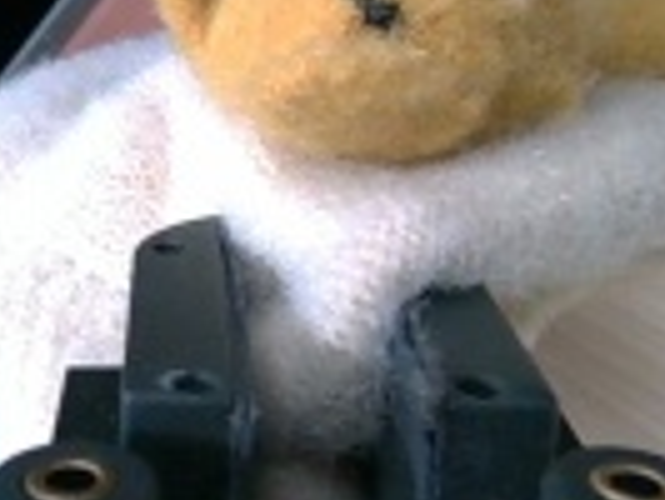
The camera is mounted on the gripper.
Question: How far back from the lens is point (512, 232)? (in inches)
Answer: It's about 4.2 inches away.

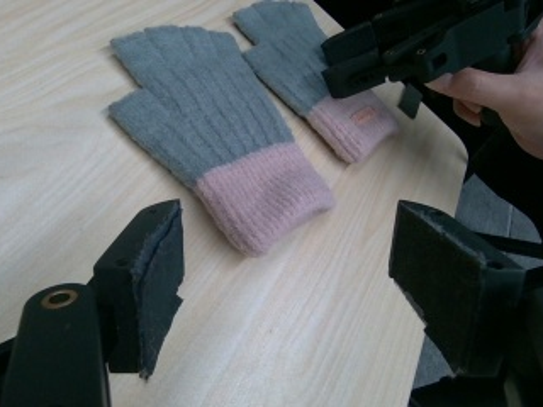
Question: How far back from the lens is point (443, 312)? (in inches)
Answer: It's about 3.2 inches away.

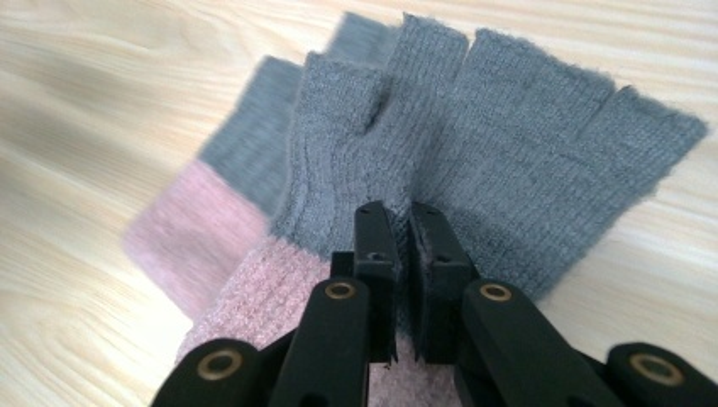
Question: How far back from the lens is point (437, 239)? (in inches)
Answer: It's about 3.0 inches away.

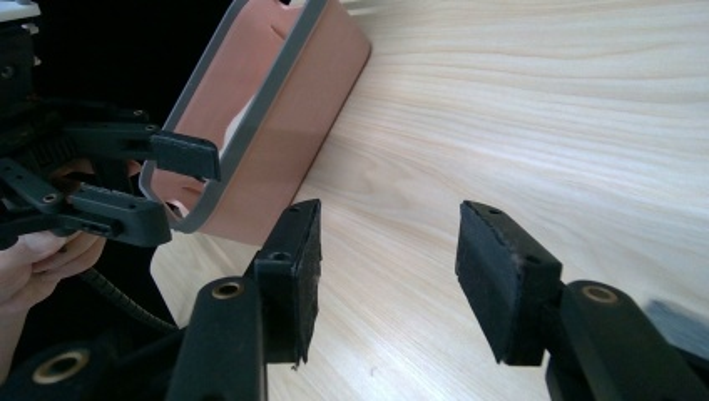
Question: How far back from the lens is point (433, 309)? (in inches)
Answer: It's about 9.1 inches away.

